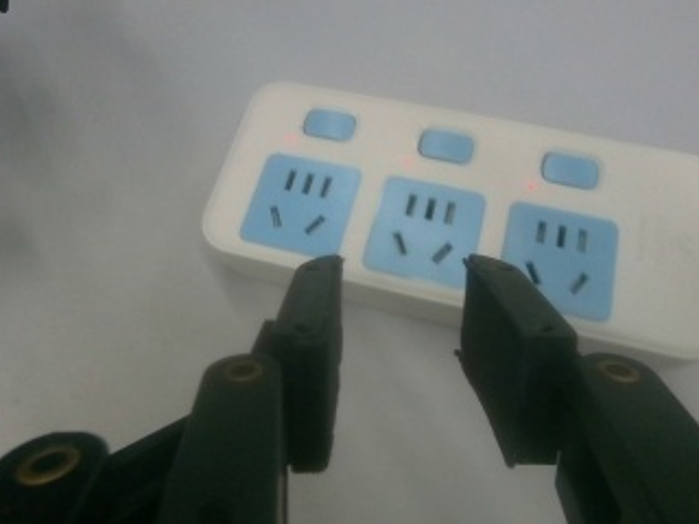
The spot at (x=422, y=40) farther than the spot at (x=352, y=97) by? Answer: around 42 mm
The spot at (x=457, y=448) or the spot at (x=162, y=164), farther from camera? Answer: the spot at (x=162, y=164)
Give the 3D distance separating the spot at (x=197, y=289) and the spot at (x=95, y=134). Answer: around 91 mm
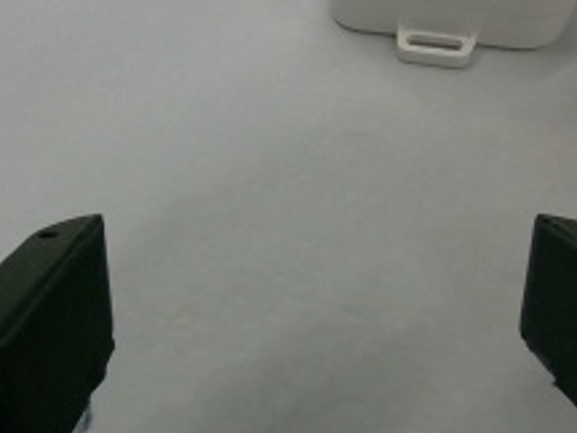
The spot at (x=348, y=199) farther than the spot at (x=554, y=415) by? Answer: around 32 mm
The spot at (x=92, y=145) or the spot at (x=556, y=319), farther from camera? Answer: the spot at (x=92, y=145)
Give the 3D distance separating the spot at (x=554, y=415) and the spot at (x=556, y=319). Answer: around 42 mm
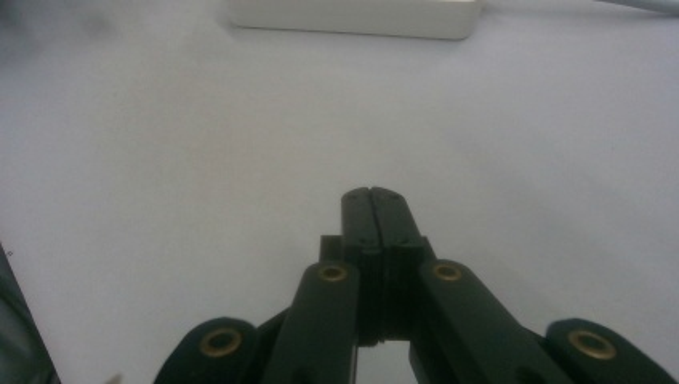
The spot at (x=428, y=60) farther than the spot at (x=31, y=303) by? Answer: around 56 mm
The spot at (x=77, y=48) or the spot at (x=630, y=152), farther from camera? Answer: the spot at (x=77, y=48)
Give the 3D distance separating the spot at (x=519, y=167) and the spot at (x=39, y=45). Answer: around 322 mm
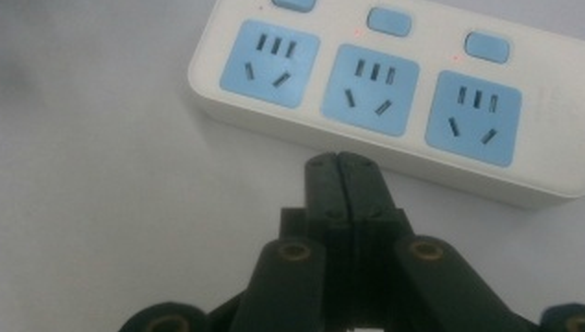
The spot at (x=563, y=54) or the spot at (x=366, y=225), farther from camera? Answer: the spot at (x=563, y=54)
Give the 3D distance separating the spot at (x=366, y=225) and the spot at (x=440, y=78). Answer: around 104 mm
